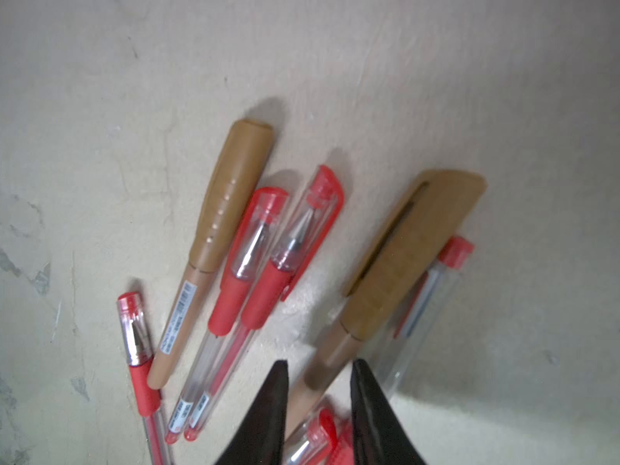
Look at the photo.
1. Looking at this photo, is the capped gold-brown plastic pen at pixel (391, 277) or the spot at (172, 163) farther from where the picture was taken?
spot at (172, 163)
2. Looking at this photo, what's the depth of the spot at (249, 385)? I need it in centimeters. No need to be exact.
13
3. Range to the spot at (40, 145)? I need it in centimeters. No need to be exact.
14
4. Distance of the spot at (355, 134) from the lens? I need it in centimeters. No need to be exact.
8
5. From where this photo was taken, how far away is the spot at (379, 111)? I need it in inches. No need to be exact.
3
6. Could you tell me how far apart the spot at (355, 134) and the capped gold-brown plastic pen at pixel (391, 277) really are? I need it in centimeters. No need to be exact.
4
